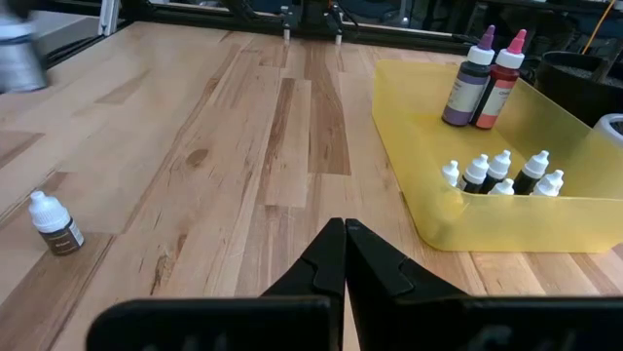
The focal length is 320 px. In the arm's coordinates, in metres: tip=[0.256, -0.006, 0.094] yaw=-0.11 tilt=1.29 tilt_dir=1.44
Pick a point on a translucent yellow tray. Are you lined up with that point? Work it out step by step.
Translucent yellow tray: at (487, 219)
Where the gripper would land if lowered vertically: below the picture
Gap right in the picture ≈ 0.121 m
Gap up in the picture ≈ 0.087 m
Picture right, in the arm's axes = (cos(yaw), sin(yaw)) = (cos(-0.11), sin(-0.11)) = (0.994, -0.110)
Picture up, in the arm's axes = (-sin(yaw), cos(yaw)) = (0.110, 0.994)
Move = gap right × picture right + gap up × picture up = 0.121 × (0.994, -0.110) + 0.087 × (0.110, 0.994) = (0.130, 0.073) m
Target = tip + move = (0.256, -0.006) + (0.130, 0.073) = (0.386, 0.067) m
Length of the move = √(0.130² + 0.073²) = 0.149 m
Lined up (within 0.02 m)? 0.149 ≥ 0.02, so no
